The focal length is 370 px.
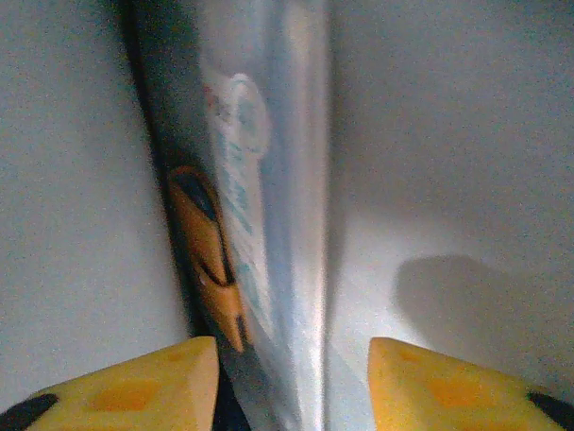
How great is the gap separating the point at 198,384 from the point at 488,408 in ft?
0.177

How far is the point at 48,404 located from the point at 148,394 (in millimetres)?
16

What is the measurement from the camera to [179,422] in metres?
0.065

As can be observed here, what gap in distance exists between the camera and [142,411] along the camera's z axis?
0.059m

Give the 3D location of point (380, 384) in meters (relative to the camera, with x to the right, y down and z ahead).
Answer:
(0.021, 0.037, 0.081)

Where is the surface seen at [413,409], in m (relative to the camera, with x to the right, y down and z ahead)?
(0.022, 0.033, 0.063)

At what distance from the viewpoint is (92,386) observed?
67mm

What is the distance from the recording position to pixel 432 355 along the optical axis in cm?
7.7

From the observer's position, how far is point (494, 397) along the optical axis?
6.4 centimetres

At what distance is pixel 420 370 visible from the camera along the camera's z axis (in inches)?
2.83

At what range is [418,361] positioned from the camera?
75 mm

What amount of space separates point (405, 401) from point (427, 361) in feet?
0.039

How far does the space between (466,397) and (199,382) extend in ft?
0.174

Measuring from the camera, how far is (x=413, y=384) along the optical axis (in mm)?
67
